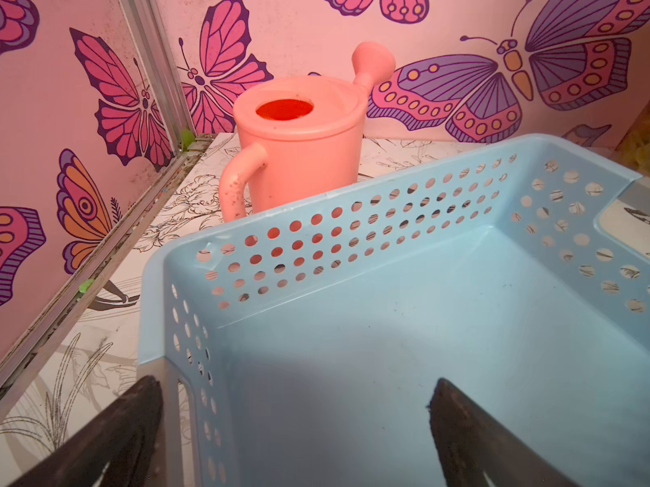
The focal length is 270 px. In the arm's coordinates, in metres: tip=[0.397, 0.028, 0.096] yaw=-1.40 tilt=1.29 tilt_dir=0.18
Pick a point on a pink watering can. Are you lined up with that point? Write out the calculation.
Pink watering can: at (275, 163)
Spot straight below the gripper: (303, 453)
Offset right in the image ≈ -0.011 m
Offset up in the image ≈ 0.128 m
Image right, in the arm's axes = (cos(yaw), sin(yaw)) = (cos(-1.40), sin(-1.40)) = (0.170, -0.985)
Image up, in the arm's axes = (-sin(yaw), cos(yaw)) = (0.985, 0.170)
Move = offset right × image right + offset up × image up = -0.011 × (0.170, -0.985) + 0.128 × (0.985, 0.170) = (0.124, 0.033) m
Goal = tip + move = (0.397, 0.028) + (0.124, 0.033) = (0.521, 0.061) m
Distance to move = √(0.124² + 0.033²) = 0.128 m
Lined up (within 0.02 m)? 0.128 ≥ 0.02, so no
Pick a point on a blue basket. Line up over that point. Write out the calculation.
Blue basket: at (451, 269)
Spot straight below the gripper: (303, 453)
Offset right in the image ≈ 0.130 m
Offset up in the image ≈ 0.117 m
Image right, in the arm's axes = (cos(yaw), sin(yaw)) = (cos(-1.40), sin(-1.40)) = (0.170, -0.985)
Image up, in the arm's axes = (-sin(yaw), cos(yaw)) = (0.985, 0.170)
Move = offset right × image right + offset up × image up = 0.130 × (0.170, -0.985) + 0.117 × (0.985, 0.170) = (0.137, -0.108) m
Goal = tip + move = (0.397, 0.028) + (0.137, -0.108) = (0.534, -0.080) m
Distance to move = √(0.137² + (-0.108)²) = 0.174 m
Lined up before the move (within 0.02 m)? 0.174 ≥ 0.02, so no
